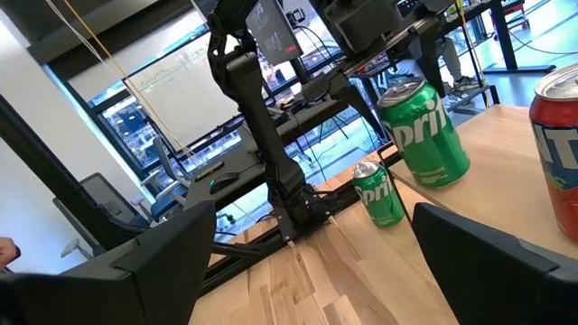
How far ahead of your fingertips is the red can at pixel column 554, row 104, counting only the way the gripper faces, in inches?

About 3.1 inches

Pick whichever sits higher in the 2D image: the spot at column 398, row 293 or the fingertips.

The fingertips

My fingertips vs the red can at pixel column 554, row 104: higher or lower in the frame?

Lower

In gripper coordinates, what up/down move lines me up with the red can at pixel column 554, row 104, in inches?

Up by 1.1 inches

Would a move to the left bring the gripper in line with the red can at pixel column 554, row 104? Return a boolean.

False

